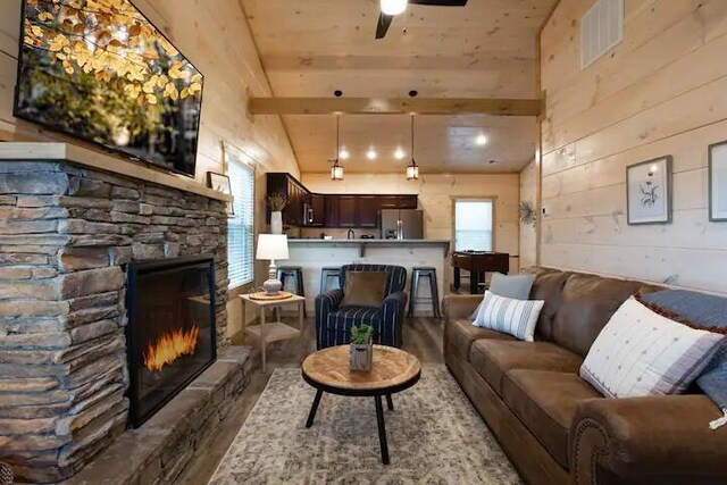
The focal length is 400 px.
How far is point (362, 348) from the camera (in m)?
2.32
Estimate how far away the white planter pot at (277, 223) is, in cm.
534.2
